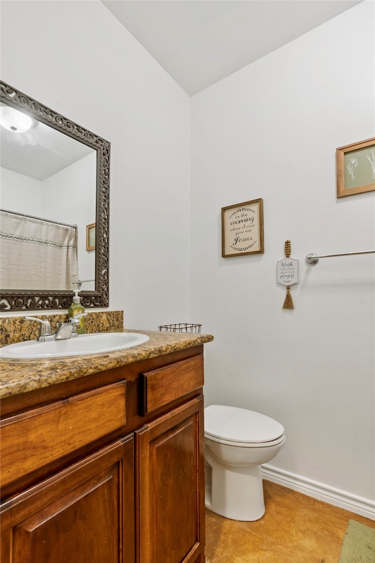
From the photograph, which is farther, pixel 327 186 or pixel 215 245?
pixel 215 245

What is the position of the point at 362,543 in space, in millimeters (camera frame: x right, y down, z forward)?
(762, 1140, 1227)

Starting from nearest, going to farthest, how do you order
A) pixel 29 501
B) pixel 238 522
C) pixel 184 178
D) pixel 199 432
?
pixel 29 501
pixel 199 432
pixel 238 522
pixel 184 178

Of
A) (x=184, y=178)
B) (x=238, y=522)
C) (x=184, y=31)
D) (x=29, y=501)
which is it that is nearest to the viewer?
(x=29, y=501)

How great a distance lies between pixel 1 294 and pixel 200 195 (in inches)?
58.5

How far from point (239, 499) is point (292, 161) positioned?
186 cm

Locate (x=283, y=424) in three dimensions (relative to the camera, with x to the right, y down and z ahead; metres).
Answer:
(0.57, 0.85, 1.67)

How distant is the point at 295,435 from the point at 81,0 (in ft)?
8.33

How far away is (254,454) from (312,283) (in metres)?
0.93

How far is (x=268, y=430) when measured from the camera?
138 cm

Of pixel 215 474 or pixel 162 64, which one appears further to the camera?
pixel 162 64

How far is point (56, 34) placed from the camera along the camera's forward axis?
4.10 ft

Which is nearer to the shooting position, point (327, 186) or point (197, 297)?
point (327, 186)

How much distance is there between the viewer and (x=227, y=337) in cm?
191

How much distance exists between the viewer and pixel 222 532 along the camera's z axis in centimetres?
131

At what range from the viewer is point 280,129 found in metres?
1.75

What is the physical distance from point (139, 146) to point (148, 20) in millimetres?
677

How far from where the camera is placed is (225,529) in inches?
52.2

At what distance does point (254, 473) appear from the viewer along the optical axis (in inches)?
55.0

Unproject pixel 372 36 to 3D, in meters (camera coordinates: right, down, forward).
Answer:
(0.96, -1.28, 1.47)

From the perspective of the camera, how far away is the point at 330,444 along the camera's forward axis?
1.51 metres

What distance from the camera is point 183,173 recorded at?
208cm

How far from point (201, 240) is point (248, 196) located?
17.8 inches
